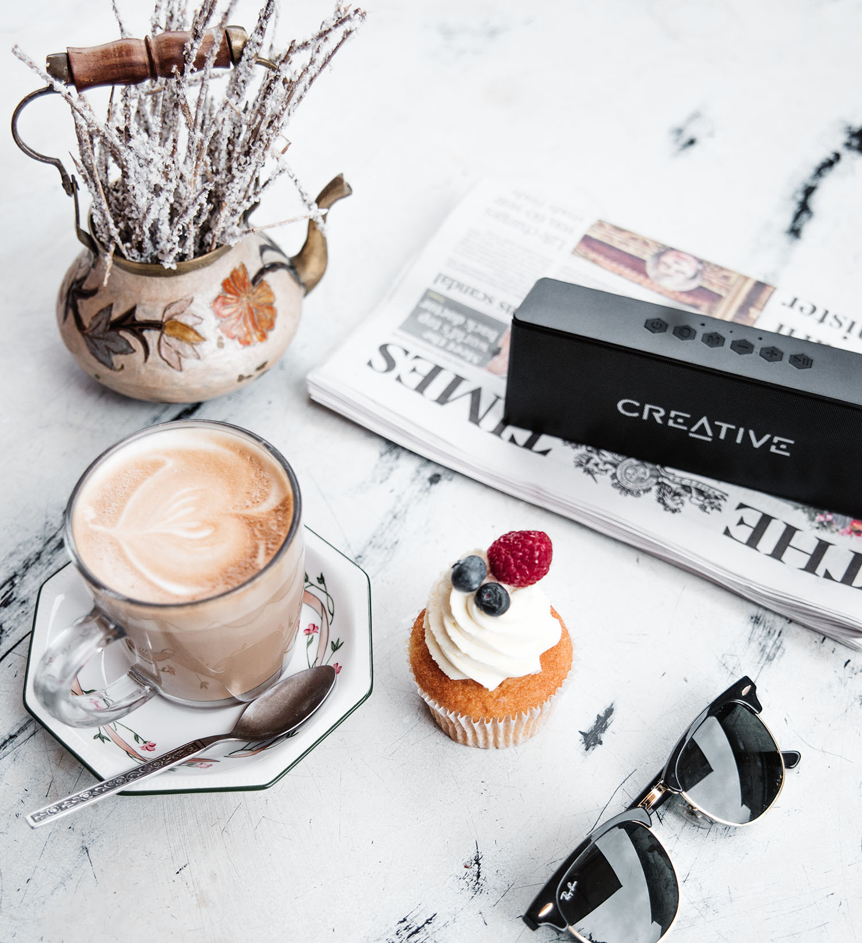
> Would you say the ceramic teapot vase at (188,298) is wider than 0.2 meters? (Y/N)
N
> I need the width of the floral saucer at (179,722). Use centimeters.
Probably around 13.8 centimeters.
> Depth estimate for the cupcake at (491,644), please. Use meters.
I'd say 0.507 meters.
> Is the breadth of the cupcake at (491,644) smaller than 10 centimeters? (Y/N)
Y
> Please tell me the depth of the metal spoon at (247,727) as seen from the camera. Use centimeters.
52.9 centimeters or so.
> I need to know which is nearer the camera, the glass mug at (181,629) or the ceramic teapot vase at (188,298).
The glass mug is closer.
